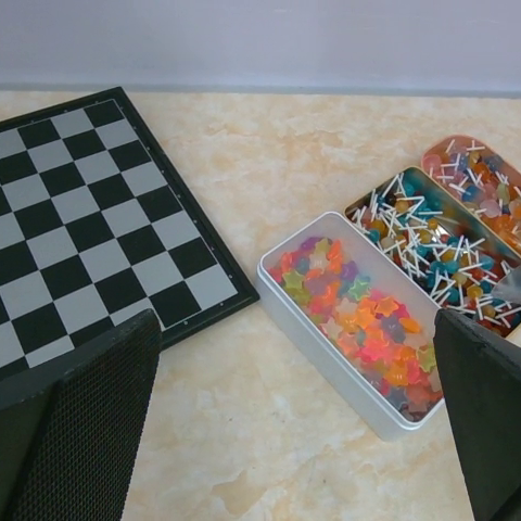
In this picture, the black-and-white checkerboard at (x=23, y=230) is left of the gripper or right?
Left
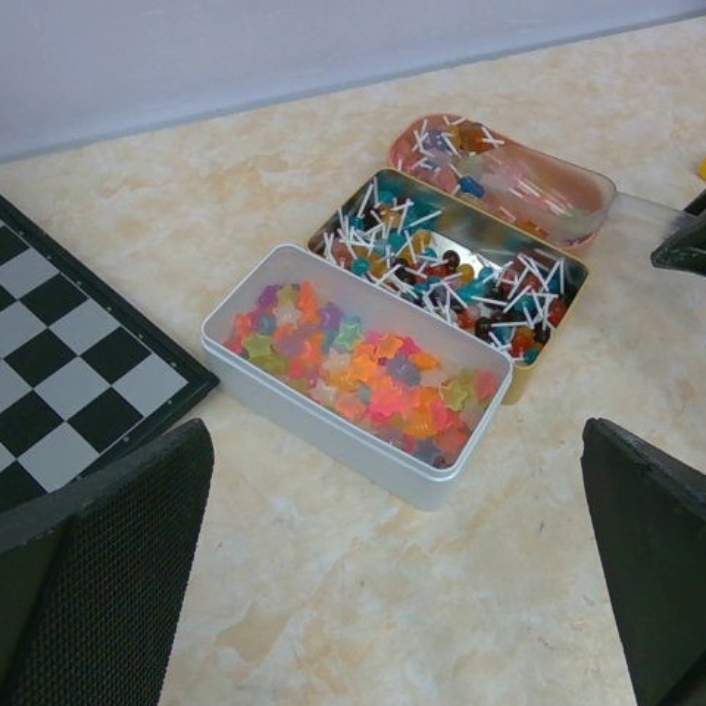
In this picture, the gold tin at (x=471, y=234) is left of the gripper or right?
Right
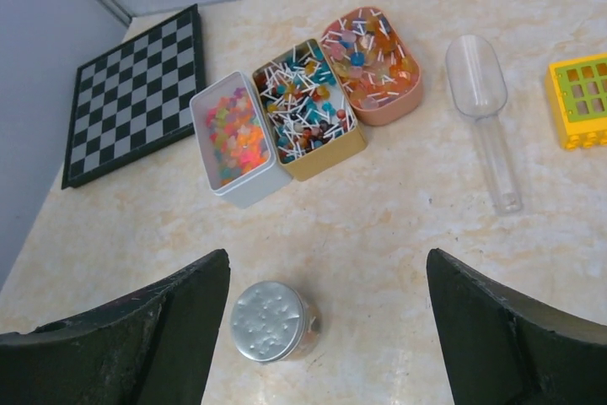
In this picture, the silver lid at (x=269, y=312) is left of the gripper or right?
Left
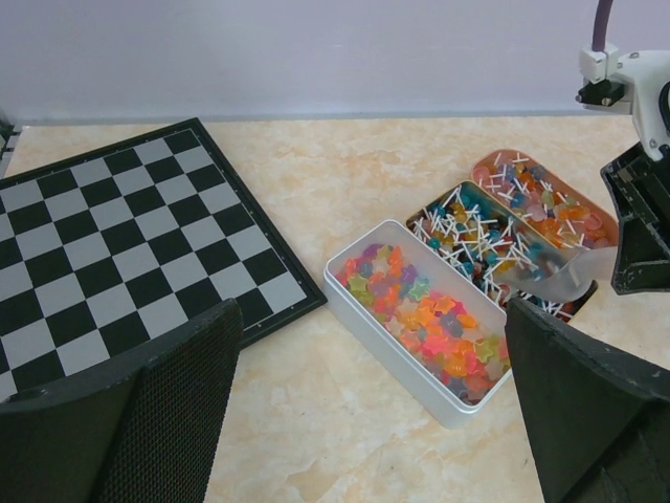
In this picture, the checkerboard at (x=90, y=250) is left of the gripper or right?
Left
